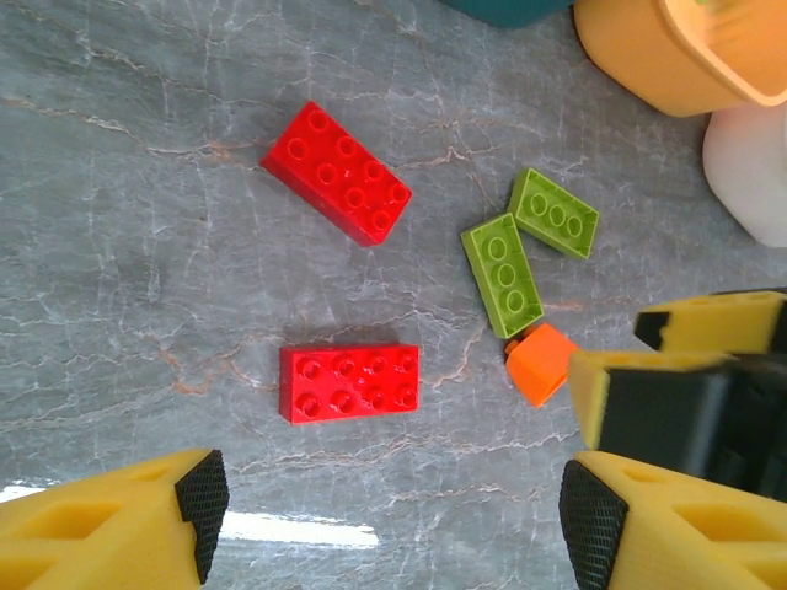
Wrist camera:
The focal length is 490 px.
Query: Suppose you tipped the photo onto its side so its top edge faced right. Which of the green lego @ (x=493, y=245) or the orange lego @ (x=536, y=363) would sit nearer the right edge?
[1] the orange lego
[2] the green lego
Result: 2
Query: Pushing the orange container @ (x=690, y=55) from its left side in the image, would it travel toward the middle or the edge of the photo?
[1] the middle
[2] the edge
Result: 2
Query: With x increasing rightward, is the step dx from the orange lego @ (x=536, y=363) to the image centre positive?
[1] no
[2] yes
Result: 1
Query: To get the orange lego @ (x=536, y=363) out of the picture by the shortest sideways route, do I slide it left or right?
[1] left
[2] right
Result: 2
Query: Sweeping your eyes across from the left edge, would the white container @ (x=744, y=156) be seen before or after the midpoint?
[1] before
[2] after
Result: 2
